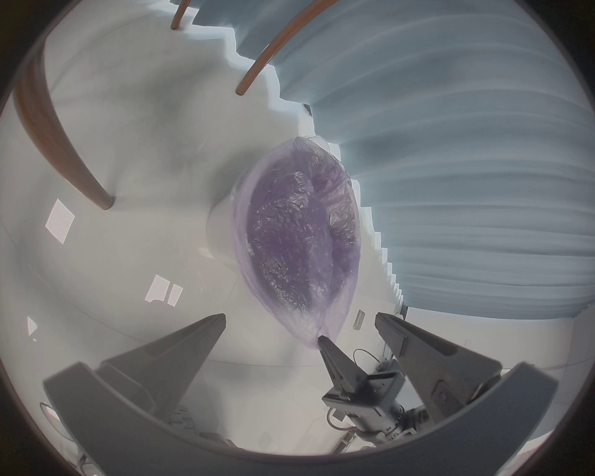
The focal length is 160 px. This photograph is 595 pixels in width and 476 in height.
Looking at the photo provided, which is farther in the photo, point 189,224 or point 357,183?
point 357,183

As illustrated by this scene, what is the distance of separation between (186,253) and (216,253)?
2.71 inches

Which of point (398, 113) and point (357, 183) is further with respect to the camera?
point (357, 183)

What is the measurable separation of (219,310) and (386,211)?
2.854 ft

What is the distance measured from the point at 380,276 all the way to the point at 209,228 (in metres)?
1.179

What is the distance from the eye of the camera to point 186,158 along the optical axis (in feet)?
0.953

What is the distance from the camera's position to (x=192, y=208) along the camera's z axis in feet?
1.022

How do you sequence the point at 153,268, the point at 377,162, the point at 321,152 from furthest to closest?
the point at 377,162 → the point at 153,268 → the point at 321,152

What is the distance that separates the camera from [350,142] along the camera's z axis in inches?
23.03

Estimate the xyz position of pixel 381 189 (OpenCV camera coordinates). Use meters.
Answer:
(0.407, -0.236, 0.700)

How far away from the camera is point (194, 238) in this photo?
322 mm

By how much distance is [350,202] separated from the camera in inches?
11.77

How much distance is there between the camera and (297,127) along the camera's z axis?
52.3cm

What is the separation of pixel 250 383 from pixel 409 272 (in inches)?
50.87

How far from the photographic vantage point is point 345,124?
475mm

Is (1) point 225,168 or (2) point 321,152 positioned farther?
(1) point 225,168

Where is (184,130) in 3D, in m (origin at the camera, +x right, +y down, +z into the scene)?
(-0.257, -0.249, 0.278)

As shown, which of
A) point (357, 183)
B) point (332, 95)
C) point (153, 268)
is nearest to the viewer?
point (153, 268)

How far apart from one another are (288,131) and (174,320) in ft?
2.123

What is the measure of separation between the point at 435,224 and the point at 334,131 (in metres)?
0.661

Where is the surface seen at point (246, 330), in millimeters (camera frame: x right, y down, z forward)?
(-146, 266, 414)

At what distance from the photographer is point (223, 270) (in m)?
0.383

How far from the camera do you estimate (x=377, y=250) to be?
3.474ft
